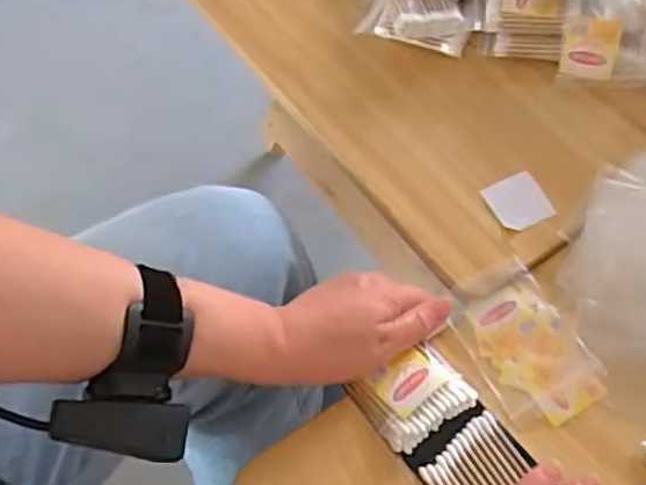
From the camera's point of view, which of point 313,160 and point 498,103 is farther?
point 313,160

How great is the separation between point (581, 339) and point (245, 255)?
9.10 inches

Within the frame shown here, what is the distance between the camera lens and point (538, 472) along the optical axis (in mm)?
392

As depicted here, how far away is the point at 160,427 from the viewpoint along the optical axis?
1.265 ft

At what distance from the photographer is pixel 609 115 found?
53.3 cm

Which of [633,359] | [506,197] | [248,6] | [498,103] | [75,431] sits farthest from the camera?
[248,6]

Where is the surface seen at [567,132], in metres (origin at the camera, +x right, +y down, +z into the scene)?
(0.185, -0.083, 0.527)

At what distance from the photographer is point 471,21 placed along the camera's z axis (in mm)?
566

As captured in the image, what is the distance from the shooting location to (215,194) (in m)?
0.527

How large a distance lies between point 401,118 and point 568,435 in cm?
27.2

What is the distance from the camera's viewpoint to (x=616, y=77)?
0.533 m

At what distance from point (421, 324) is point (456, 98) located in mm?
211

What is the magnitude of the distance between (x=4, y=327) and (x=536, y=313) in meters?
0.308

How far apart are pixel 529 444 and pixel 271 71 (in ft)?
1.181

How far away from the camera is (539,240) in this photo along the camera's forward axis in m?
0.475

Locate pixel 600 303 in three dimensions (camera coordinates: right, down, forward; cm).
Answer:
(17.9, 3.9, 44.2)

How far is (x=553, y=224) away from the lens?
0.477 metres

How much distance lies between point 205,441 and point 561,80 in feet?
1.335

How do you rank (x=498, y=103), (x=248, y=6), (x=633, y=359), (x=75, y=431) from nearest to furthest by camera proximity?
(x=75, y=431) < (x=633, y=359) < (x=498, y=103) < (x=248, y=6)

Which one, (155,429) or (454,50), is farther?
(454,50)

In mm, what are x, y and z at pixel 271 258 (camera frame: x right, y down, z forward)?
(-36, 12, 518)

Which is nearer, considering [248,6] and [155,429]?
[155,429]

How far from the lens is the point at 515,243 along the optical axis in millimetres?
477
